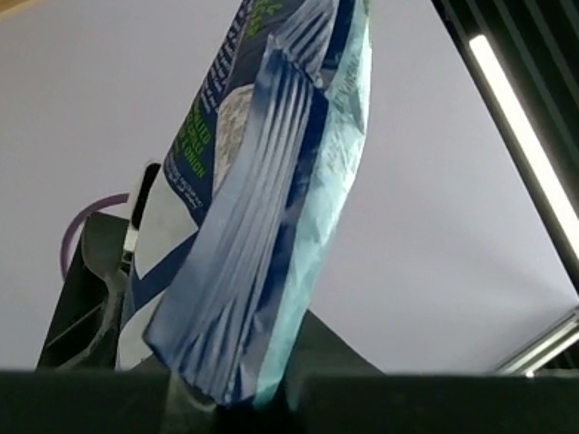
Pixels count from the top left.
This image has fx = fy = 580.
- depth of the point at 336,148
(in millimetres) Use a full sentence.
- The depth of the point at 336,148 is 87 millimetres.
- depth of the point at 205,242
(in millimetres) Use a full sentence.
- The depth of the point at 205,242 is 83 millimetres.
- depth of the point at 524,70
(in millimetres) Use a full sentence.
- The depth of the point at 524,70 is 2671 millimetres.
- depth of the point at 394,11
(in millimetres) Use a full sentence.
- The depth of the point at 394,11 is 885 millimetres.
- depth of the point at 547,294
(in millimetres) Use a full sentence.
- The depth of the point at 547,294 is 953 millimetres.
